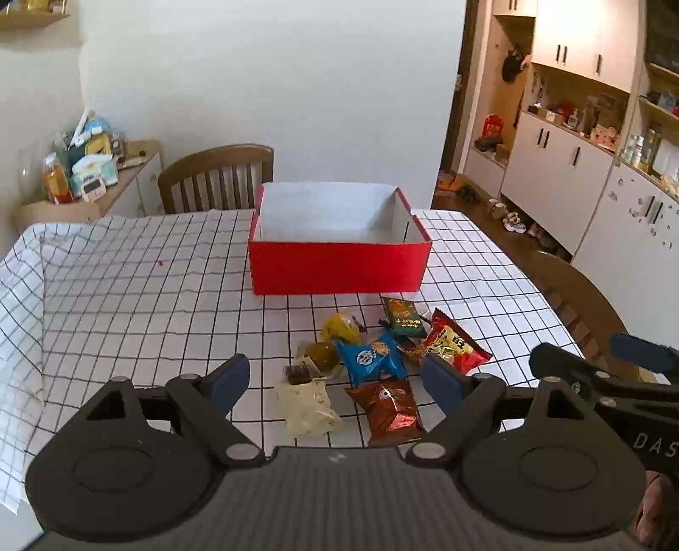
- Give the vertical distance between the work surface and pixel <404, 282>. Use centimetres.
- It's 2.6 cm up.
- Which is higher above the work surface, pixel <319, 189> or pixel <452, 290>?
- Pixel <319, 189> is higher.
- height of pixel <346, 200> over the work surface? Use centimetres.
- It's 7.1 cm up.
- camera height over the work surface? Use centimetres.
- The camera is at 36.0 cm.
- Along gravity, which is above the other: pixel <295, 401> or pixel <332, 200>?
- It's pixel <332, 200>.
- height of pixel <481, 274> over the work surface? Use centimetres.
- Its height is 0.0 cm.
